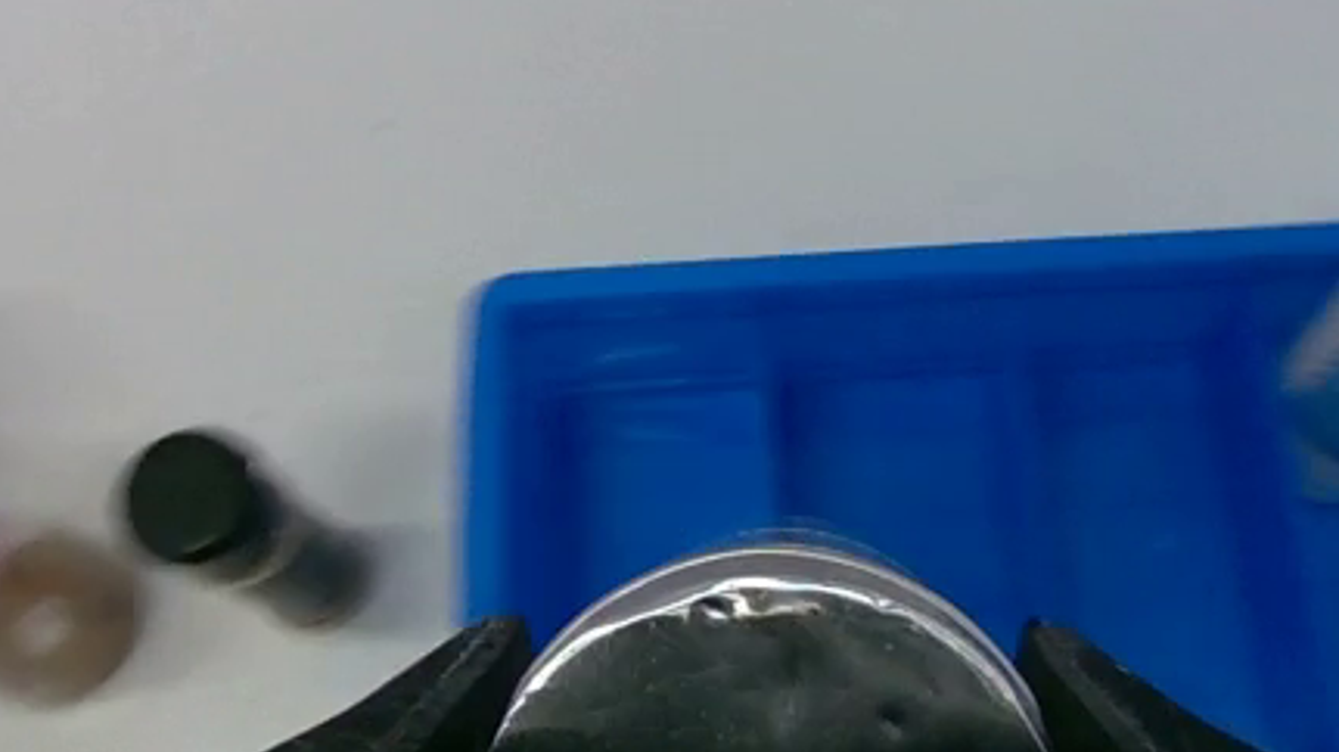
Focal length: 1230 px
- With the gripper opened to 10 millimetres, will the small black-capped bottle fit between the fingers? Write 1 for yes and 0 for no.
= 0
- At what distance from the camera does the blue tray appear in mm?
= 449
